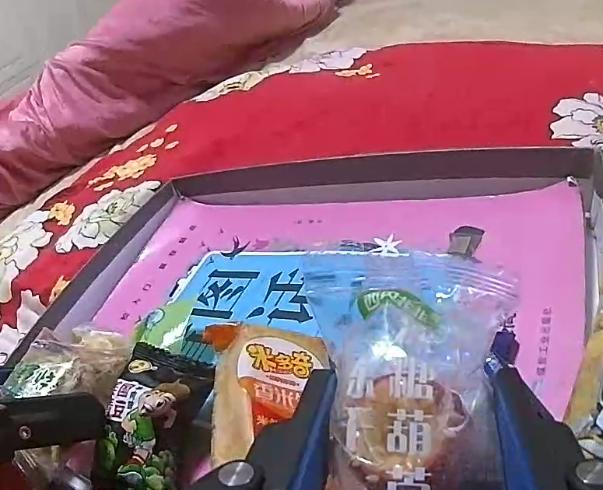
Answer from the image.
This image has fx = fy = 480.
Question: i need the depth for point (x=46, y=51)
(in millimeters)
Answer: It's 2219 millimeters away.

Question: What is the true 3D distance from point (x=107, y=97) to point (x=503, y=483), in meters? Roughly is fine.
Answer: Around 0.80 meters.

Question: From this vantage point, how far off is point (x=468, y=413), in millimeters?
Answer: Depth: 89 millimeters.

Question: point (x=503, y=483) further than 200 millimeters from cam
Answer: No

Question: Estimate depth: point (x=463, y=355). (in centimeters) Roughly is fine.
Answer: About 10 centimeters.

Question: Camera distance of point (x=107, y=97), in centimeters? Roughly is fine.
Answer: Roughly 73 centimeters.

